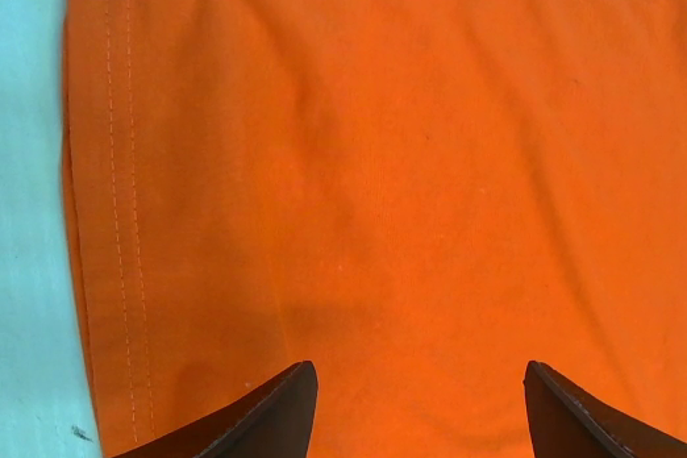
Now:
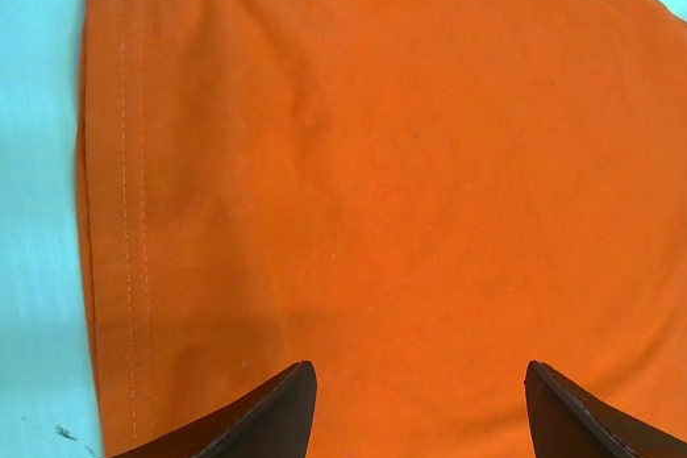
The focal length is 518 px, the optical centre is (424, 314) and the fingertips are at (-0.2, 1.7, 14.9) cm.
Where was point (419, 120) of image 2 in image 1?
[432, 119]
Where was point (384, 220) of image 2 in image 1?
[394, 227]
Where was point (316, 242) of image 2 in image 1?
[321, 250]
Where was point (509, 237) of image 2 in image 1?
[527, 245]
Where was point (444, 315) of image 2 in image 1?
[456, 329]
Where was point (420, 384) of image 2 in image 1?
[430, 402]
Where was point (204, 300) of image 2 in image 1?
[204, 316]
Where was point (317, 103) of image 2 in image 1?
[323, 101]
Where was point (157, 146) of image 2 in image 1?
[149, 152]
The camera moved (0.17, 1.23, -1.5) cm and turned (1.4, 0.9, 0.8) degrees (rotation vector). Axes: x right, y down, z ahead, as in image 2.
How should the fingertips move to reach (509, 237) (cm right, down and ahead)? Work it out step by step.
Same point in image 1: (527, 245)
Lens distortion: small
Corrected for the turn = (527, 245) rotated by (-1.4, -0.9, -0.8) degrees = (517, 257)
Shift in y = 257 - 237 = 20 px
Pixels from centre = 257 - 314 = -57 px
Depth = (focal length * move down - pixels from centre * move ahead) / shift = (518 * 1.23 - (-57) * (-1.5)) / 20 = (637.14 - 85.5) / 20 = 551.64 / 20 = 27.6 cm
Right of the camera = (x - centre x) * depth / focal length = (509 - 424) * 27.6 / 518 = 4.5 cm
Down from the camera = (y - centre y) * depth / focal length = (237 - 314) * 27.6 / 518 = -4.1 cm
Offset = (right, down, depth) - fingertips = (4.5, -4.1, 27.6) - (-0.2, 1.7, 14.9) = (4.7, -5.8, 12.7) cm
If I closed now, would that point be between the fingertips? no
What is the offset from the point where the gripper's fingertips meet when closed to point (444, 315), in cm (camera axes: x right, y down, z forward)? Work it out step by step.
Same point in image 1: (456, 329)
Lens distortion: small
Corrected for the turn = (456, 329) rotated by (-1.4, -0.9, -0.8) degrees = (448, 341)
Shift in y = 341 - 315 = 26 px
Pixels from centre = 341 - 314 = 27 px
Depth = (focal length * move down - pixels from centre * move ahead) / shift = (518 * 1.23 - 27 * (-1.5)) / 26 = (637.14 - (-40.5)) / 26 = 677.64 / 26 = 26.1 cm
Right of the camera = (x - centre x) * depth / focal length = (444 - 424) * 26.1 / 518 = 1.0 cm
Down from the camera = (y - centre y) * depth / focal length = (315 - 314) * 26.1 / 518 = 0.1 cm
Offset = (right, down, depth) - fingertips = (1.0, 0.1, 26.1) - (-0.2, 1.7, 14.9) = (1.2, -1.6, 11.2) cm
If I closed now, would that point be between the fingertips? no
